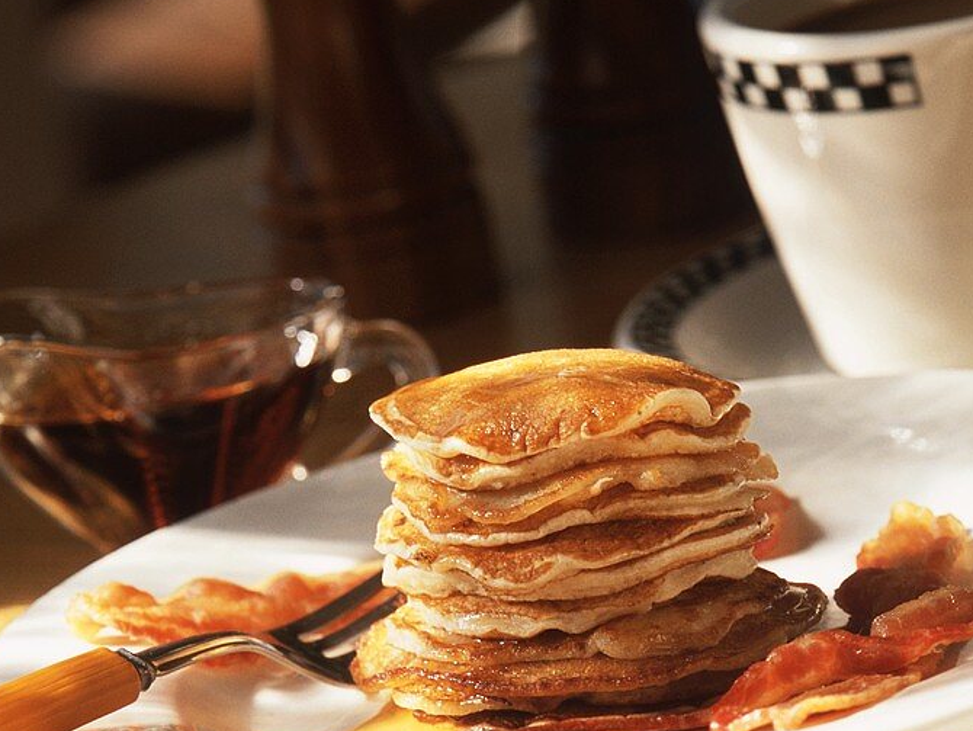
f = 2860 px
- What size is the top pancake located at <548, 403> along its longest edge? [m]
- Approx. 0.068 m
- Give an estimate of the overall length of the golden brown pancake located at <577, 672>. [m]
- Approx. 0.087 m
- Identify the one closer to the camera: the top pancake located at <548, 403> or the maple syrup in pitcher located at <153, 391>.
- The top pancake
- If I'm looking through this camera, how far away is the golden brown pancake located at <577, 672>? [m]
- Approx. 0.535 m
